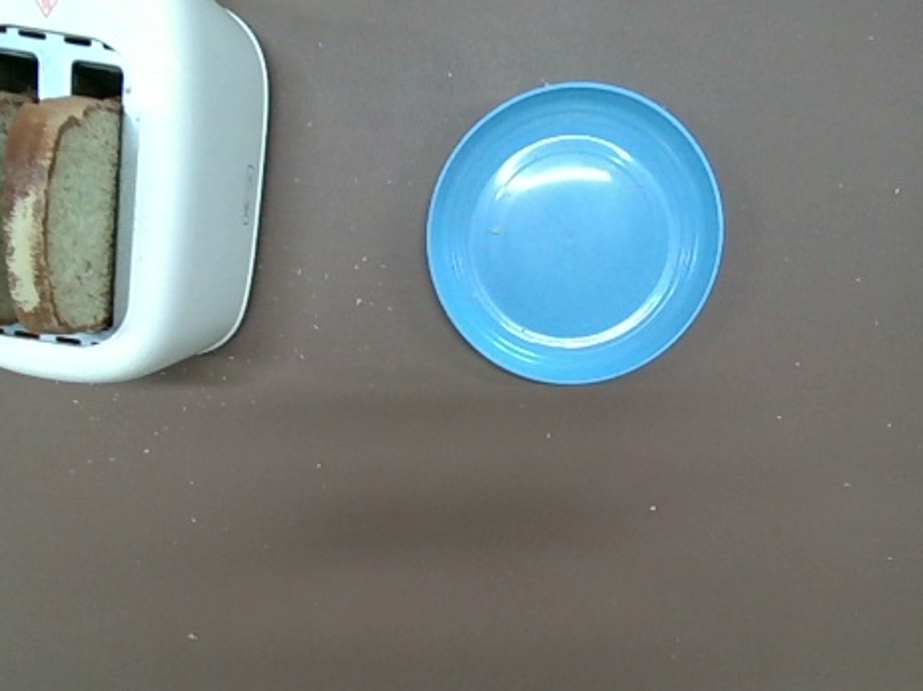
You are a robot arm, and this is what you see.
The real width of the blue plate at 573,239 is roughly 0.20 m.
